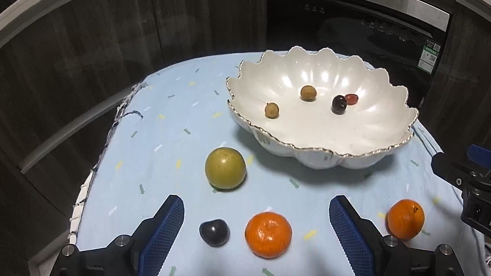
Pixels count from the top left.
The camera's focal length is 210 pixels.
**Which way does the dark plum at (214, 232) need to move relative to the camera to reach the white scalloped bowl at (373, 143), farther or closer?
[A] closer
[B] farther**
B

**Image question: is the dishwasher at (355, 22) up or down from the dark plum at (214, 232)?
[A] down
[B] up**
B

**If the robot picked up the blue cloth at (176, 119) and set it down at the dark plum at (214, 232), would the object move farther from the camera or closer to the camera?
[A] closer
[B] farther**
A

